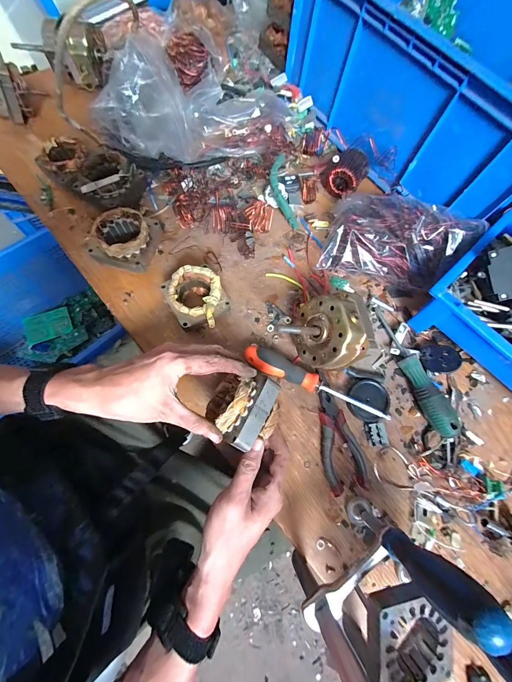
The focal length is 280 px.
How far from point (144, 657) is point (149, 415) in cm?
22.4

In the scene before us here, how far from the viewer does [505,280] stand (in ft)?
1.116

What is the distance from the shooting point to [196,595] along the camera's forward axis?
25.9cm

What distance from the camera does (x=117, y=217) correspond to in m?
0.394

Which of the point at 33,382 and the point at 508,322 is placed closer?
the point at 33,382

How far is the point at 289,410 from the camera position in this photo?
1.215 ft

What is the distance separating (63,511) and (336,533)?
336 mm

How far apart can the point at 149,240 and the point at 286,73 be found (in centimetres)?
44.2

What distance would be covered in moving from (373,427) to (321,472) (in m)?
0.087

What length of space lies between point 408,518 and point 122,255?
1.639 ft

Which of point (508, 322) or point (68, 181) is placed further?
point (68, 181)

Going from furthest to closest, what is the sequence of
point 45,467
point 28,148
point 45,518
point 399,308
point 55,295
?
point 55,295
point 28,148
point 399,308
point 45,467
point 45,518

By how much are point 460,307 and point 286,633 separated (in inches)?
42.00

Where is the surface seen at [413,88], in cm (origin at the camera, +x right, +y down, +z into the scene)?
(22.5, -36.0, 39.5)

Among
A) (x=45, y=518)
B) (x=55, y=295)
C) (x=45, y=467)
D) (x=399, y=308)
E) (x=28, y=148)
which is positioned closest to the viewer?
(x=45, y=518)

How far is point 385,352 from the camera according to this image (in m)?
0.403

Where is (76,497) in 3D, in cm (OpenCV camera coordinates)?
(-23.8, 20.8, 36.9)

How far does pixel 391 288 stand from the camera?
17.26 inches

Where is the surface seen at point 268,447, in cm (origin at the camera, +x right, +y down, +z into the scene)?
(1.4, 12.2, 31.5)

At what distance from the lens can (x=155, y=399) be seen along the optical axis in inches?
10.83

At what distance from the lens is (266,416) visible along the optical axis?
296 mm

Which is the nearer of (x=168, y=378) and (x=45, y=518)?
(x=168, y=378)

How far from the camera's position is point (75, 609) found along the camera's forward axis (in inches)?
11.33
